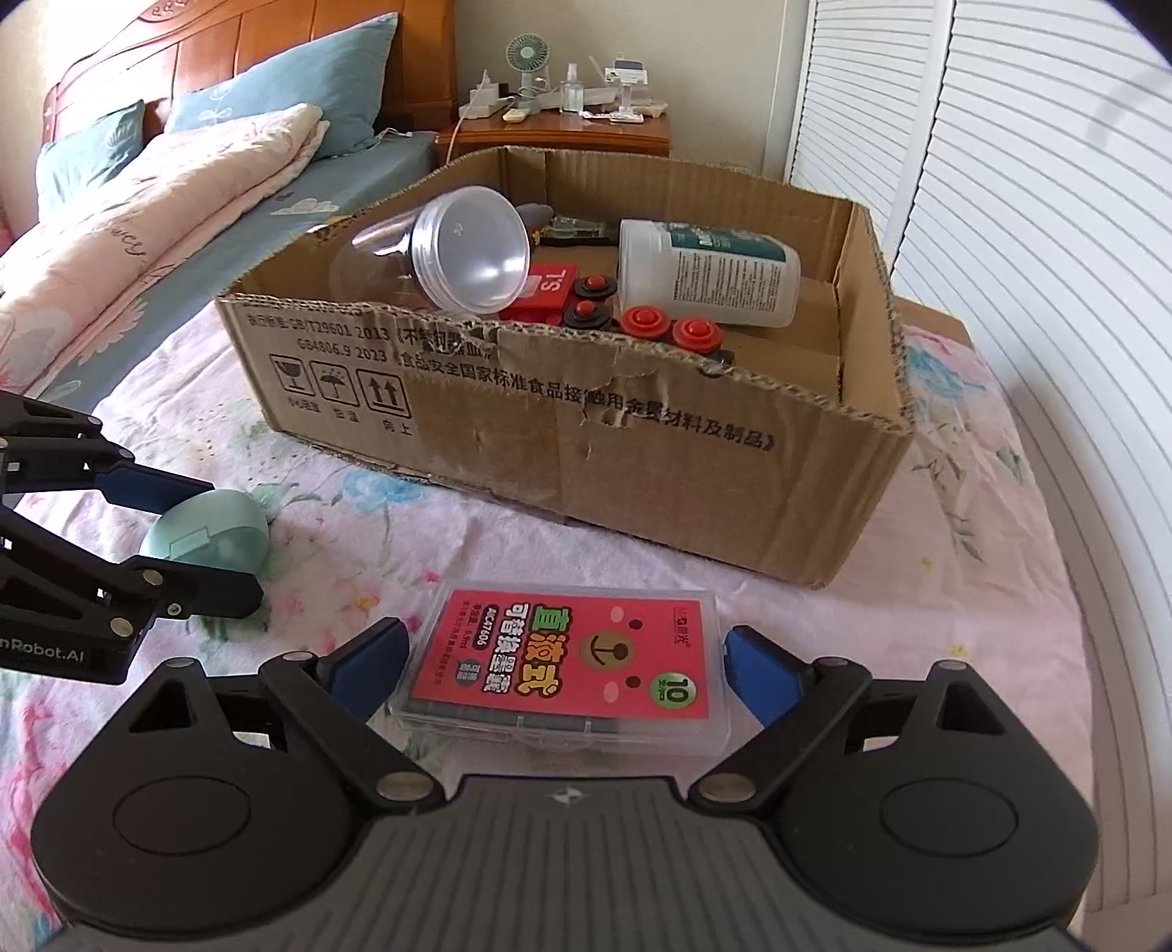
Estimate the distance between the camera and the white bottle at column 726, row 275.
Answer: From the lens, the white bottle at column 726, row 275 is about 22.4cm away.
What is the true length of the red label at column 587, row 656, not its size in pixels?
Answer: End to end, the red label at column 587, row 656 spans about 6.9cm.
What distance is the red label at column 587, row 656 from the camera at?
Answer: The estimated depth of the red label at column 587, row 656 from the camera is 13.1cm.
